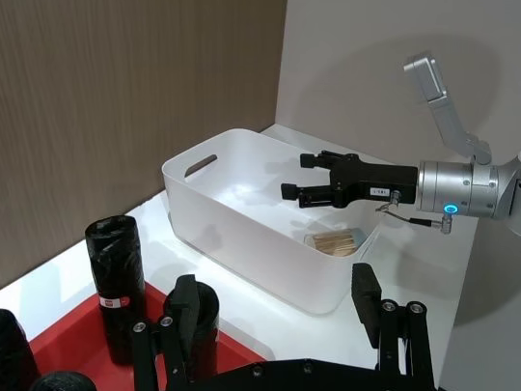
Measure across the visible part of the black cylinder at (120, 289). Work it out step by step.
Physical span ≈ 4.3 cm
Endpoints: (98, 294), (144, 285)
Apparent span = √((144 - 98)² + (294 - 285)²) = 47 px
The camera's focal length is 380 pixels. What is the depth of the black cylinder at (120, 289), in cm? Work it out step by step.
Distance from the camera = focal length × physical span / apparent span = 380 × 4.3 / 47 = 34.8 cm
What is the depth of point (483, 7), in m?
0.63
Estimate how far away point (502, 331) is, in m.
0.83
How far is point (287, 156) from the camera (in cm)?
63.4
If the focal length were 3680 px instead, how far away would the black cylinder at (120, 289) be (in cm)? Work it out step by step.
Distance from the camera = focal length × physical span / apparent span = 3680 × 4.3 / 47 = 336.7 cm
